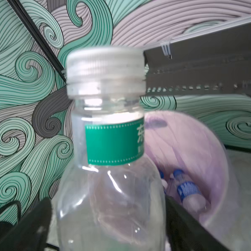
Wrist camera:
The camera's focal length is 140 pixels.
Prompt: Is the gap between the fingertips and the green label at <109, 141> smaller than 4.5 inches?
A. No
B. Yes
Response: B.

